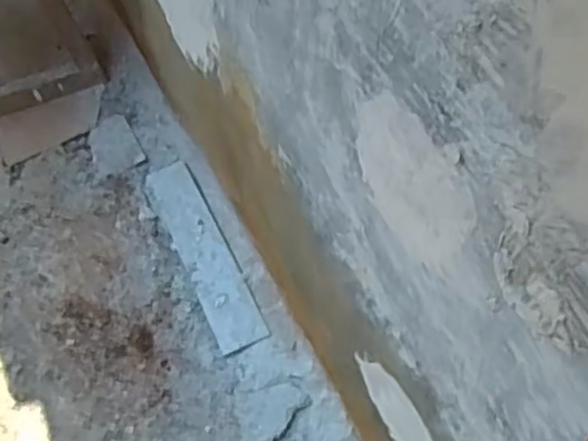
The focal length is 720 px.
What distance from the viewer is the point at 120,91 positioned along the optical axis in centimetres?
181.9

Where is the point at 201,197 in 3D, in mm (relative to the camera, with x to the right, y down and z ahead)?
(-221, -55, 1718)

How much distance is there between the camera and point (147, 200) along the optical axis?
1.699 m

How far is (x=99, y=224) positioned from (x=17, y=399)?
0.423 meters

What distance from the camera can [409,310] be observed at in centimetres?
90.2

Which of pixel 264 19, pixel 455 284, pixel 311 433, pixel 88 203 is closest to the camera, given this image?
pixel 455 284

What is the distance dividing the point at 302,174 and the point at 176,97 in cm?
72.5

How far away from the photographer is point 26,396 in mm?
1505

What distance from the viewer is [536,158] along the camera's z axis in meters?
0.543

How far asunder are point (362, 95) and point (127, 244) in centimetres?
101.9

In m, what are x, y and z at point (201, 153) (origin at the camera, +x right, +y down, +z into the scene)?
(-0.227, -0.164, 1.766)

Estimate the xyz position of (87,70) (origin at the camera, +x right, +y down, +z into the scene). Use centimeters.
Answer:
(-51.7, -37.6, 180.7)

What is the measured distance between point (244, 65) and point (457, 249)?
0.541 meters

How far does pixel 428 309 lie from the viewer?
839 millimetres

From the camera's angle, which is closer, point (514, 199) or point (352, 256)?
point (514, 199)

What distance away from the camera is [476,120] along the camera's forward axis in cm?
59.7

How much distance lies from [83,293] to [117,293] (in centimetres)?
7.9

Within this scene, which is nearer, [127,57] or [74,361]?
[74,361]

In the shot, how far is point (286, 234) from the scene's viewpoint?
132.6cm

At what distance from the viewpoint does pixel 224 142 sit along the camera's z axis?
4.785ft

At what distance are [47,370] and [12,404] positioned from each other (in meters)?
0.097

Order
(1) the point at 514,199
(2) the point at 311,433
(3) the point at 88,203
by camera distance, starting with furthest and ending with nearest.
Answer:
(3) the point at 88,203 → (2) the point at 311,433 → (1) the point at 514,199

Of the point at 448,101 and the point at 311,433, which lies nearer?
the point at 448,101
